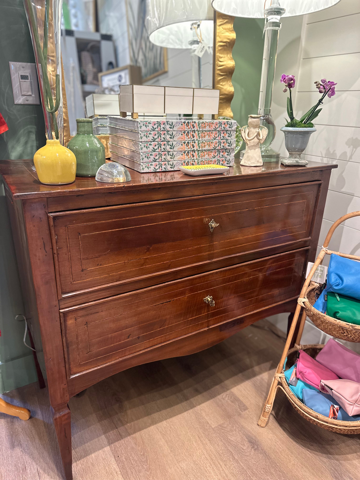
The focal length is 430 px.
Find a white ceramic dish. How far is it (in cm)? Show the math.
Pixel: (203, 170)
Edge pixels: (179, 169), (228, 169)
Size in the image = 228 - 179 = 49 px
Actual size ~ 13.5 cm
Distance = focal length * actual size / size in the image = 430 * 13.5 / 49 = 118.5 cm
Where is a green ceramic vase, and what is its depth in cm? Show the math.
Pixel: (87, 149)
Edge pixels: (82, 118), (91, 176)
Size in the image = sqrt((91 - 82)**2 + (176 - 118)**2) = 59 px
Actual size ~ 15.0 cm
Distance = focal length * actual size / size in the image = 430 * 15.0 / 59 = 109.3 cm
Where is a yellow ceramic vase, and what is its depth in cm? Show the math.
Pixel: (55, 163)
Edge pixels: (43, 146), (68, 183)
Size in the image = sqrt((68 - 43)**2 + (183 - 146)**2) = 45 px
Actual size ~ 10.3 cm
Distance = focal length * actual size / size in the image = 430 * 10.3 / 45 = 98.4 cm
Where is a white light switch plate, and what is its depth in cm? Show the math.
Pixel: (16, 83)
Edge pixels: (19, 62), (29, 104)
Size in the image = sqrt((29 - 19)**2 + (104 - 62)**2) = 43 px
Actual size ~ 13.1 cm
Distance = focal length * actual size / size in the image = 430 * 13.1 / 43 = 131.0 cm
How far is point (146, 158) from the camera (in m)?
1.178
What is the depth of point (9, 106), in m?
1.293
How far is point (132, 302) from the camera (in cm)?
116.1
